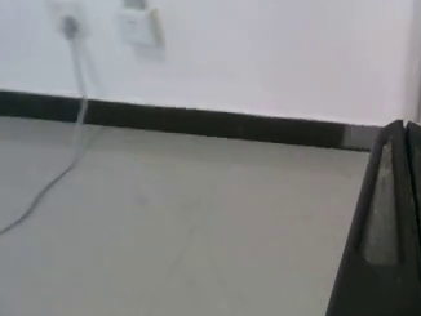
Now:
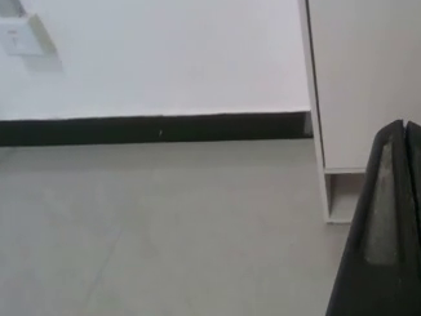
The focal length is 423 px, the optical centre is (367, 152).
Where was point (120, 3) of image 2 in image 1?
[232, 6]
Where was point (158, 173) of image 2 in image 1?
[237, 168]
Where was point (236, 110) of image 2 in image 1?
[318, 117]
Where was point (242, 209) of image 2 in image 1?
[315, 213]
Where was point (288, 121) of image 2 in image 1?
[365, 135]
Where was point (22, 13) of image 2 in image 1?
[144, 6]
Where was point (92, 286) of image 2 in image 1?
[173, 268]
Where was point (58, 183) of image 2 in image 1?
[145, 165]
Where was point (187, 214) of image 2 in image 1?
[264, 211]
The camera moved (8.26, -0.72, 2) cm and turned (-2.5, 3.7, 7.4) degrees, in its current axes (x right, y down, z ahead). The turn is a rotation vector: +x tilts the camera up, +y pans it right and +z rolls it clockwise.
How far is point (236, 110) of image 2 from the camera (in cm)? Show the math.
Match in image 1: (318, 117)
Lens distortion: small
Corrected for the turn = (318, 117) rotated by (2.5, -3.7, -7.4) degrees = (284, 106)
Disparity in x = 284 − 236 = 48 px
Pixels from centre = 284 − 367 = -83 px
Depth = (focal length × move right − pixels from centre × move ahead) ÷ disparity = (423 × 8.26 − (-83) × 2) ÷ 48 = (3493.98 − (-166)) ÷ 48 = 3659.98 ÷ 48 = 76.2 cm
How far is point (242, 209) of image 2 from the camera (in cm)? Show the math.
Match in image 1: (315, 213)
Lens distortion: small
Corrected for the turn = (315, 213) rotated by (2.5, -3.7, -7.4) degrees = (295, 203)
Disparity in x = 295 − 242 = 53 px
Pixels from centre = 295 − 367 = -72 px
Depth = (focal length × move right − pixels from centre × move ahead) ÷ disparity = (423 × 8.26 − (-72) × 2) ÷ 53 = (3493.98 − (-144)) ÷ 53 = 3637.98 ÷ 53 = 68.6 cm
